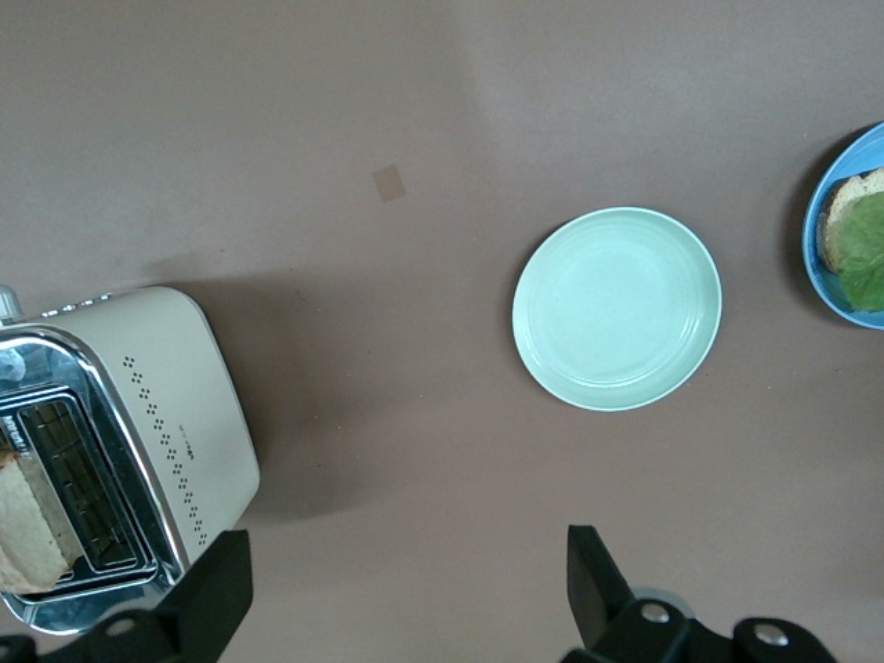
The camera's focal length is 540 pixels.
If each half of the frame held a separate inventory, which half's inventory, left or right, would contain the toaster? left
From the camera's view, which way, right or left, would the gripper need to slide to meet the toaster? left
